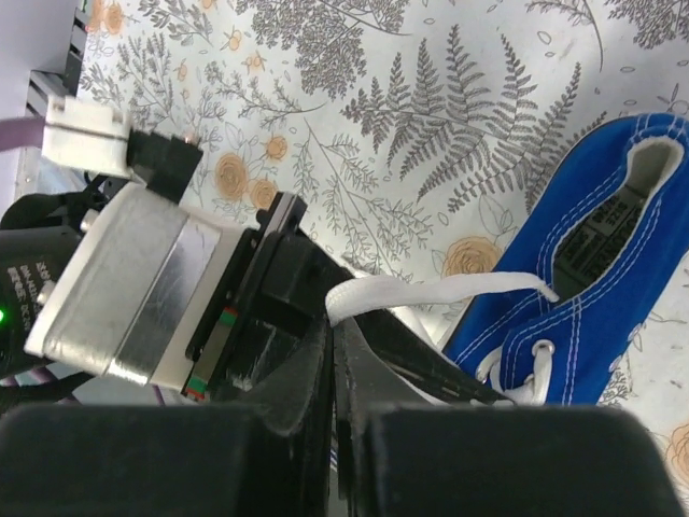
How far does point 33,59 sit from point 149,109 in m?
0.243

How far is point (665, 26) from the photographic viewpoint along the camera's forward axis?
0.213 metres

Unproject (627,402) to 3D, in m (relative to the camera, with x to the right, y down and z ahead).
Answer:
(0.148, 0.075, 0.243)

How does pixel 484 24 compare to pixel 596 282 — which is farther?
pixel 484 24

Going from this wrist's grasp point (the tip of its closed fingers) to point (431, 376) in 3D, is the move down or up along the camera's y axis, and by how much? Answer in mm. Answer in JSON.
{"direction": "down", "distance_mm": 26}

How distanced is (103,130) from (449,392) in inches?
5.82

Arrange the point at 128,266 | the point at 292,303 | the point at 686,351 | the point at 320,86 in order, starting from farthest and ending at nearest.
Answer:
1. the point at 320,86
2. the point at 686,351
3. the point at 292,303
4. the point at 128,266

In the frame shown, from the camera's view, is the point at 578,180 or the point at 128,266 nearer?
the point at 128,266

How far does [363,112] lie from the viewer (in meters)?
0.308

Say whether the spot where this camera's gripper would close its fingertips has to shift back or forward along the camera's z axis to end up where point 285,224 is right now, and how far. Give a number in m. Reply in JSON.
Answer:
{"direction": "forward", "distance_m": 0.019}

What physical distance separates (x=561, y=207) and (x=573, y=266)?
2.6 cm

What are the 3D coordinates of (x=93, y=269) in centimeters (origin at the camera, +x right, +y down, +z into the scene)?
(-5.6, 0.3, 10.1)

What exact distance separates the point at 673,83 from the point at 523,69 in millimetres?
68

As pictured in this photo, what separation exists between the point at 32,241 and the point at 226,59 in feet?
0.827

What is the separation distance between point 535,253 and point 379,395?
0.147m

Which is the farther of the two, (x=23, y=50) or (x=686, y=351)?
(x=23, y=50)

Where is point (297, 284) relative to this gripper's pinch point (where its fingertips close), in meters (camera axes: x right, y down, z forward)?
(-0.012, -0.011, 0.003)

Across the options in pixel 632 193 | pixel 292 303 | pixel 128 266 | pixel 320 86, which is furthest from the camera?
pixel 320 86

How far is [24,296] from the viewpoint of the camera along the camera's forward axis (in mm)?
158

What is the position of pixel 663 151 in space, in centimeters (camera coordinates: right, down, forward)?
(10.7, -3.6, 15.6)

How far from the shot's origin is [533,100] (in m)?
0.249

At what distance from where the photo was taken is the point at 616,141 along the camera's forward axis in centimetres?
17.6

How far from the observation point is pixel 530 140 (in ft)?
0.828

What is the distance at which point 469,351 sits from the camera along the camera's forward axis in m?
0.242

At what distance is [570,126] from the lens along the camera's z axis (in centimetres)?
24.0

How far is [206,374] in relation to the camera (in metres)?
0.147

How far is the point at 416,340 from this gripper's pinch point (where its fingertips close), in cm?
4.4
